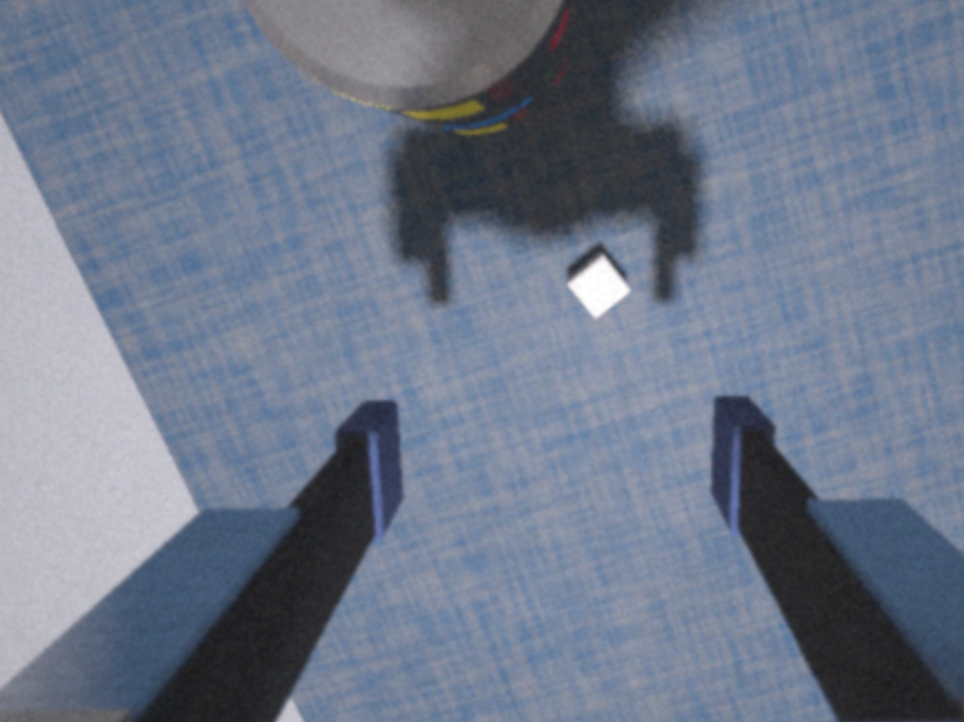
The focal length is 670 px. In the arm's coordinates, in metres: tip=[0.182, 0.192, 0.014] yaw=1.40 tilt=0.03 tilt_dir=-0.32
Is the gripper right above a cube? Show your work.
Cube: at (598, 285)
Going straight down, the gripper lands at: (559, 339)
Error right in the picture ≈ 0.015 m
Error up in the picture ≈ 0.025 m
Picture right, in the arm's axes = (cos(yaw), sin(yaw)) = (cos(1.40), sin(1.40)) = (0.170, 0.985)
Picture up, in the arm's axes = (-sin(yaw), cos(yaw)) = (-0.985, 0.170)
Move = error right * picture right + error up * picture up = 0.015 * (0.170, 0.985) + 0.025 * (-0.985, 0.170) = (-0.022, 0.019) m
Goal = tip + move = (0.182, 0.192) + (-0.022, 0.019) = (0.160, 0.211) m
Length of the move = sqrt((-0.022)^2 + 0.019^2) = 0.029 m
Lined up (within 0.02 m)? 0.029 >= 0.02, so no
